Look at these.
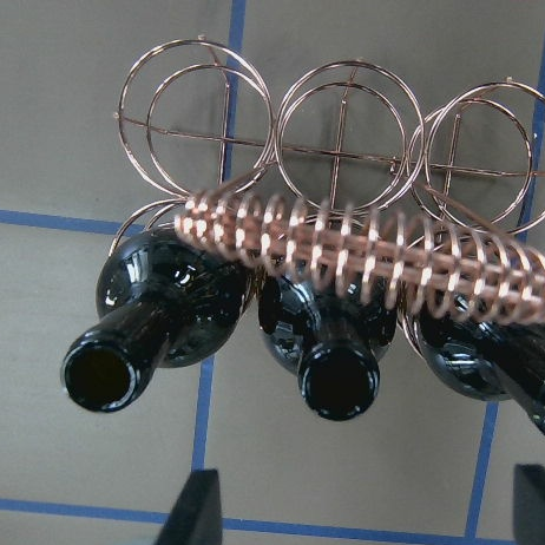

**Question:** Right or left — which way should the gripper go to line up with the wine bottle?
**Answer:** Left.

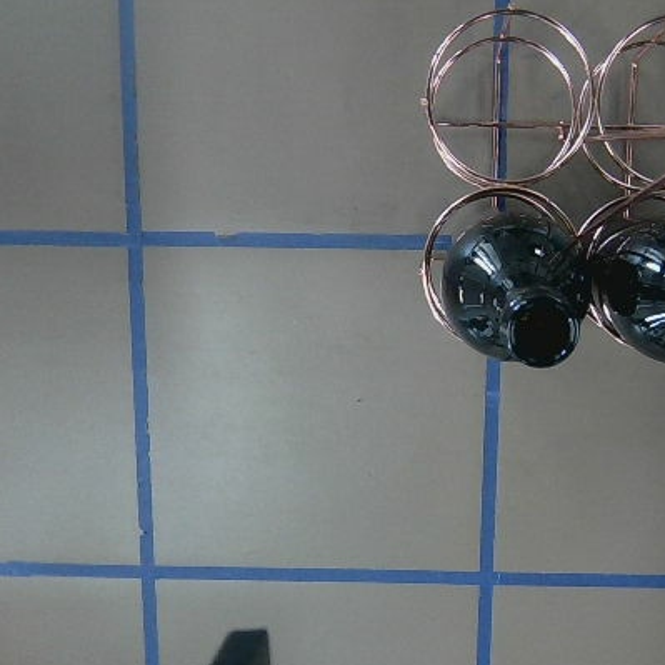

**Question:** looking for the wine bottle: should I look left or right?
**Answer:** Right.

